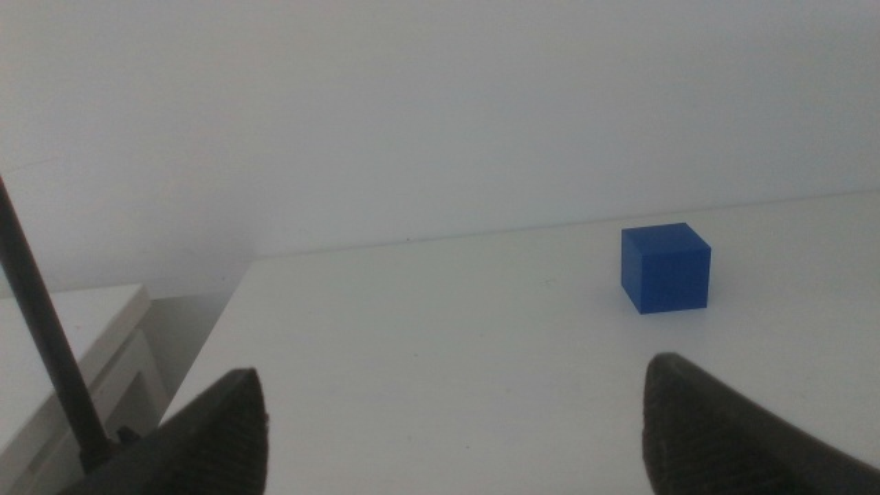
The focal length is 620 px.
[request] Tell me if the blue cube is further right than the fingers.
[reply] yes
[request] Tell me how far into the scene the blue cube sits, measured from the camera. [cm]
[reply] about 46.1 cm
